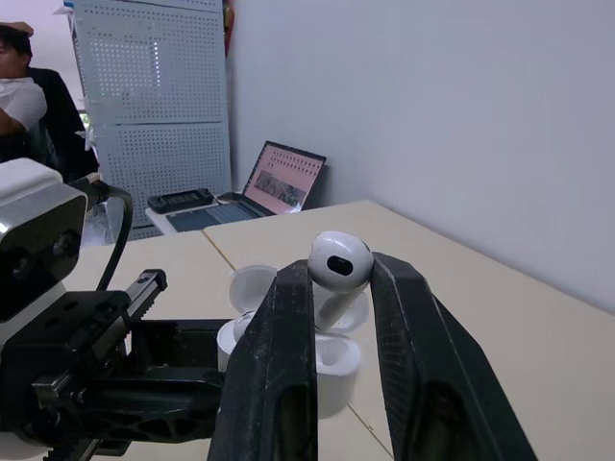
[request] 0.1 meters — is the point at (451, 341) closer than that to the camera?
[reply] Yes.
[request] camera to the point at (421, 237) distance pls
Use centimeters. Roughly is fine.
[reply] 71 centimeters.
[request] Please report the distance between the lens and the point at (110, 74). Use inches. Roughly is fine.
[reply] 42 inches.
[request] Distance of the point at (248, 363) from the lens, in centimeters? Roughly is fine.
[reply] 6 centimeters.
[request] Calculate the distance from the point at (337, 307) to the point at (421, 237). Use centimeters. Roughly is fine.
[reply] 64 centimeters.
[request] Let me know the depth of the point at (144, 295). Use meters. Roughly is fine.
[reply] 0.17 meters.
